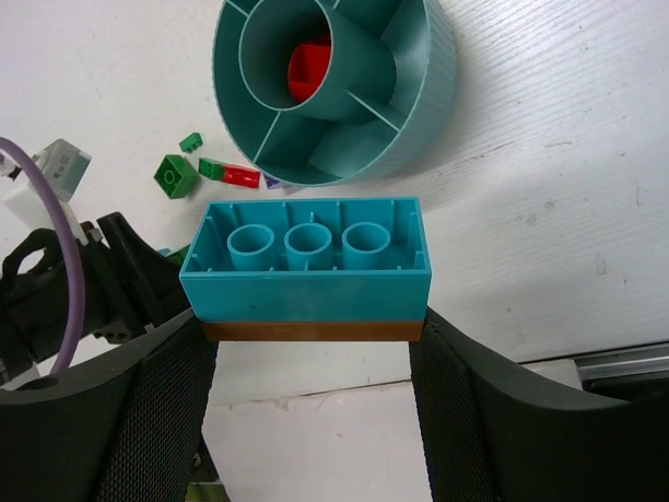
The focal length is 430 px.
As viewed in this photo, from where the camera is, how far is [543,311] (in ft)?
1.006

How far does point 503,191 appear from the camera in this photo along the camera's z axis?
1.004 ft

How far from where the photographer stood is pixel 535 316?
1.019 ft

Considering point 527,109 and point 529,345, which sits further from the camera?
point 529,345

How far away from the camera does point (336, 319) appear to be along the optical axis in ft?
0.382

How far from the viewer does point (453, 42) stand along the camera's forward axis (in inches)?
10.77

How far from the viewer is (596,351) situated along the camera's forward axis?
0.970 ft

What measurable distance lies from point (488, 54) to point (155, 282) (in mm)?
300

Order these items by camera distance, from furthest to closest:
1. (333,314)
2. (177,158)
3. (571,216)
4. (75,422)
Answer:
(177,158)
(571,216)
(333,314)
(75,422)

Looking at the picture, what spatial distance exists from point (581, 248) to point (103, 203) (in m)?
0.508

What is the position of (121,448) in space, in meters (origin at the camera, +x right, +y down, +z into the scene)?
(-0.040, 0.037, 0.078)

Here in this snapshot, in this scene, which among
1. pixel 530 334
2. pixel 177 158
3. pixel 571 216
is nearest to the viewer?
pixel 571 216

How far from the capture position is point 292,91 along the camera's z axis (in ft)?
0.903

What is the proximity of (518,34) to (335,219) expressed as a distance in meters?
0.239

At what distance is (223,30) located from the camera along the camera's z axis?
0.930ft

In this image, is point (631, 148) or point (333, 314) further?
point (631, 148)

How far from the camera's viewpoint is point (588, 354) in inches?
11.74

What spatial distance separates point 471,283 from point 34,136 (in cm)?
58.2

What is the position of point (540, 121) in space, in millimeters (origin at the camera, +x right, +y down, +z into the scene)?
(138, -86, 287)

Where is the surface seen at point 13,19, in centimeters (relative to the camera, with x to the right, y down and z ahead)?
(-40.2, -29.0, 53.8)

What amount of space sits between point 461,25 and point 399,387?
28.6cm

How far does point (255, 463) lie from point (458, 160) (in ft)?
1.267

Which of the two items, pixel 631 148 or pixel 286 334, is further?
pixel 631 148
